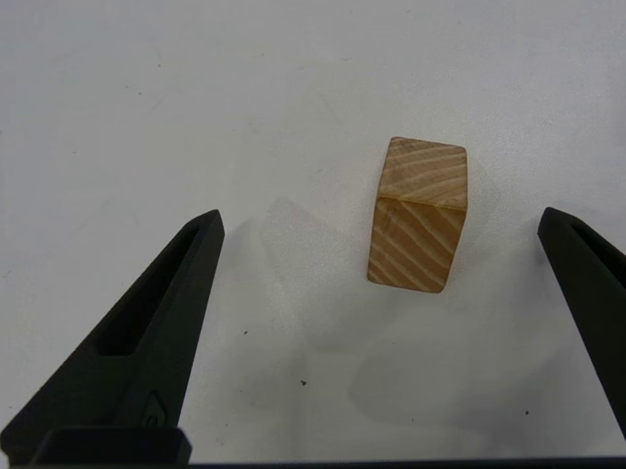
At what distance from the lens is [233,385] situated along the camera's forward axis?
143 millimetres

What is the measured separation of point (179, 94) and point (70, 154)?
0.046 metres

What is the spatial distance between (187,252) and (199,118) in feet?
0.215

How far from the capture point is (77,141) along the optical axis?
0.161m

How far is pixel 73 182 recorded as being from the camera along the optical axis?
16.0cm

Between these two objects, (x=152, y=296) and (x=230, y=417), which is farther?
(x=230, y=417)

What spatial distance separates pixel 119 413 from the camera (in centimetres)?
6.7

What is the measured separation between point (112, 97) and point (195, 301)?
0.099 meters

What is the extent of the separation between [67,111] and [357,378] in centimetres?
14.0

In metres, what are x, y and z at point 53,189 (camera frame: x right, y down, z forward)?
(-0.093, -0.016, 0.161)

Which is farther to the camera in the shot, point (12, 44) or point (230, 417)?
point (12, 44)

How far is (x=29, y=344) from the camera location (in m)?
0.158

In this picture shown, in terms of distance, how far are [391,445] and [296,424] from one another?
0.031 meters

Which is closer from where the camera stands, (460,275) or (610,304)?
(610,304)

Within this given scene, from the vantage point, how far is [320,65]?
0.145 metres

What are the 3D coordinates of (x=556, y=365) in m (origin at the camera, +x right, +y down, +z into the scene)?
(0.076, 0.041, 0.123)

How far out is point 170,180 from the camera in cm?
15.3

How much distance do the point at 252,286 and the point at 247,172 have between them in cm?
3.9

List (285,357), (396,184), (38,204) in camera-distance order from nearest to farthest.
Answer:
(396,184) < (285,357) < (38,204)

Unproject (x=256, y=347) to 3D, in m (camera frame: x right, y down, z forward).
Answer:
(-0.018, 0.038, 0.142)

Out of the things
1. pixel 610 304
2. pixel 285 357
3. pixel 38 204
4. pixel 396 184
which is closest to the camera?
pixel 610 304

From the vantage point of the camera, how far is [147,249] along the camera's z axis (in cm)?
15.3

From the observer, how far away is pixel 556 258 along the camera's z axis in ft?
0.348
